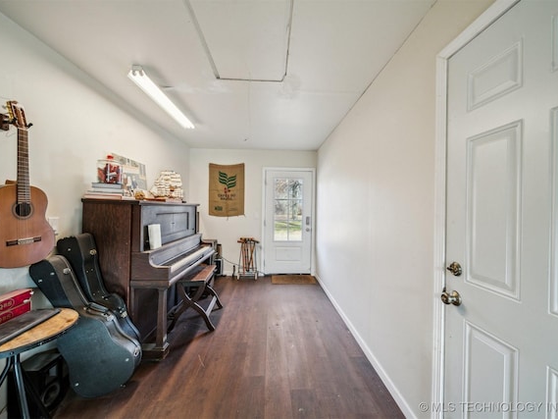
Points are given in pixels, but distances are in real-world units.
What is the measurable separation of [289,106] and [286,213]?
2234mm

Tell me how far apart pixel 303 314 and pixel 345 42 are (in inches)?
110

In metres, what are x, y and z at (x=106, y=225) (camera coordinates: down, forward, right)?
(0.13, 1.86, -1.47)

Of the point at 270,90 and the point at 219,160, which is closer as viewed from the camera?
the point at 270,90

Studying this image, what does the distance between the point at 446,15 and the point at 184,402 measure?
2843 mm

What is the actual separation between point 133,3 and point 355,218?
2.32 m

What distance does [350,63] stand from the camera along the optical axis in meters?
1.64

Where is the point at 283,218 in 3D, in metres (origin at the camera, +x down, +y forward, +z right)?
(0.17, 4.24, 0.12)

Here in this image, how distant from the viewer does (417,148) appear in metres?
1.28

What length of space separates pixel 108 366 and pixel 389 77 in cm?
294

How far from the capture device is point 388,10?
119cm

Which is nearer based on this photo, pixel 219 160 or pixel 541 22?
pixel 541 22

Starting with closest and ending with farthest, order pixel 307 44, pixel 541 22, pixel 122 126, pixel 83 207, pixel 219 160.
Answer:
pixel 541 22, pixel 307 44, pixel 83 207, pixel 122 126, pixel 219 160

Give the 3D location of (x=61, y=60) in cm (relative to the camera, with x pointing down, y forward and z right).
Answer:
(-115, 168, -167)

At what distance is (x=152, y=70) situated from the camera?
1.81m

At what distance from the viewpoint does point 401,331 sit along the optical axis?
56.0 inches

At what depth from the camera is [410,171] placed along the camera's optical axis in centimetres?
135

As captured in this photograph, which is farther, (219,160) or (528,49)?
(219,160)

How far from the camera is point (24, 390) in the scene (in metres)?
1.13

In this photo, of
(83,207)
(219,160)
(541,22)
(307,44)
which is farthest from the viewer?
(219,160)

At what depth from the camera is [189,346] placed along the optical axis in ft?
6.89

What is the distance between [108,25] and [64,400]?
8.33ft

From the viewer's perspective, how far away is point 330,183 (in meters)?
3.20
